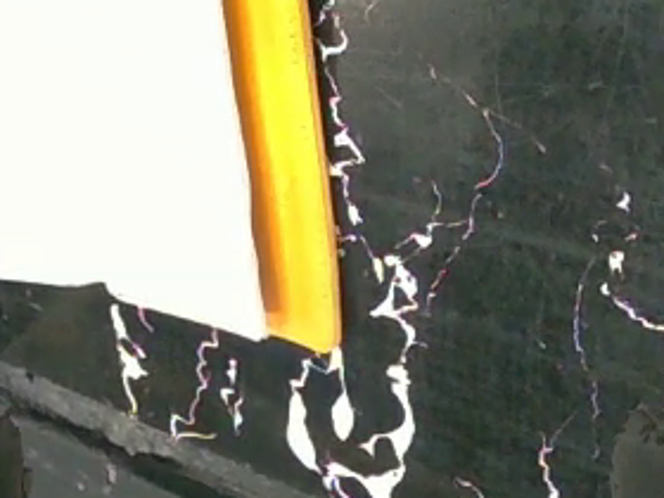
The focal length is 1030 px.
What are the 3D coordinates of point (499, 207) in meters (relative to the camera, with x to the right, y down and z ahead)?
(0.035, -0.008, 0.216)

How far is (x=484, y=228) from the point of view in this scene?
22.0 cm

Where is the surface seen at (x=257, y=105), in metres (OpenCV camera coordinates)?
(-0.017, -0.032, 0.234)

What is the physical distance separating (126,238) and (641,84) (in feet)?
0.445

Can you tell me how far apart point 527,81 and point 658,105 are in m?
0.025

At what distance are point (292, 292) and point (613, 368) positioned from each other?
8.1cm

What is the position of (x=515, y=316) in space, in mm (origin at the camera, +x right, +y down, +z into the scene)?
(40, 15, 226)

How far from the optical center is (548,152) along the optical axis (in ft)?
0.667

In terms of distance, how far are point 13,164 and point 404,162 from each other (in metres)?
0.114

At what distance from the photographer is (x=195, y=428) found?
0.315 metres

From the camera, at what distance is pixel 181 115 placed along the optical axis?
236 millimetres

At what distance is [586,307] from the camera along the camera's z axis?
0.705 feet

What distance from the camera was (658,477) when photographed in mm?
128

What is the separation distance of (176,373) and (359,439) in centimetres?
6.4

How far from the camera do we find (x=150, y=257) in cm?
26.3

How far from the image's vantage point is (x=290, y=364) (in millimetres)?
276

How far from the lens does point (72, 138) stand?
25.8cm
